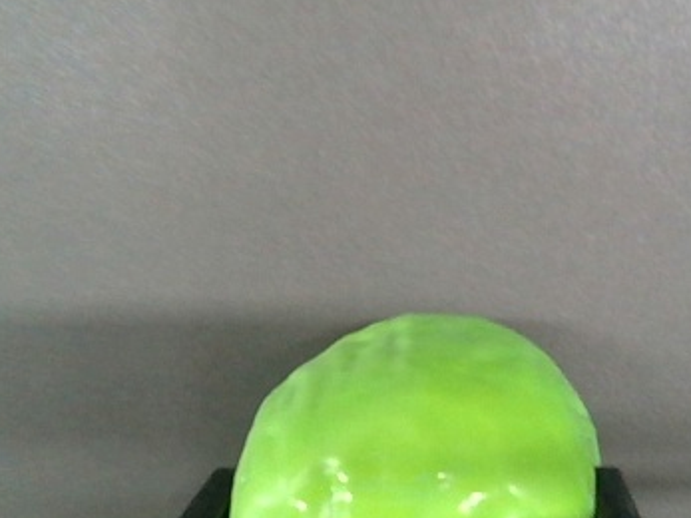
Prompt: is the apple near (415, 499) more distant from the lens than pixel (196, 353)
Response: no

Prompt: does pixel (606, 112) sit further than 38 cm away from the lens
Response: no

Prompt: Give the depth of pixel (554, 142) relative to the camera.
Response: 18 cm

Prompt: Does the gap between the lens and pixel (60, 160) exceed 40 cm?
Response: no

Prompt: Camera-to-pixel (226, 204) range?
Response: 19 cm

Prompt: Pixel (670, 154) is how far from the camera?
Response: 17 cm

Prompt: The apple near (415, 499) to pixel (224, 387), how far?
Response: 8 cm

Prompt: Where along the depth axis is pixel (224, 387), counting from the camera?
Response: 19 cm

